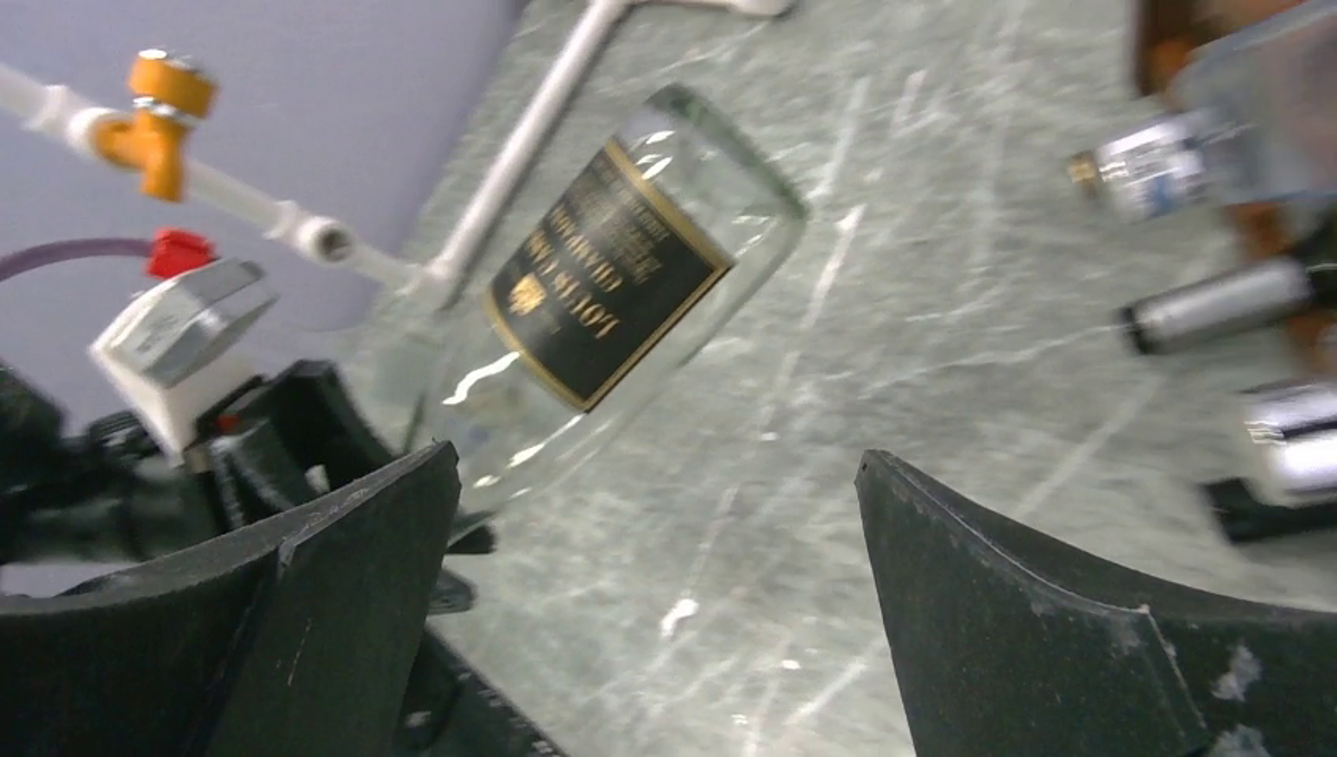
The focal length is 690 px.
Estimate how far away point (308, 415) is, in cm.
32.3
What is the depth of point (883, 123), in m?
0.496
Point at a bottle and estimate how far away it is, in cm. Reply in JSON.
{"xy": [670, 229], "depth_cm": 23.5}
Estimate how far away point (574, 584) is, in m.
0.505
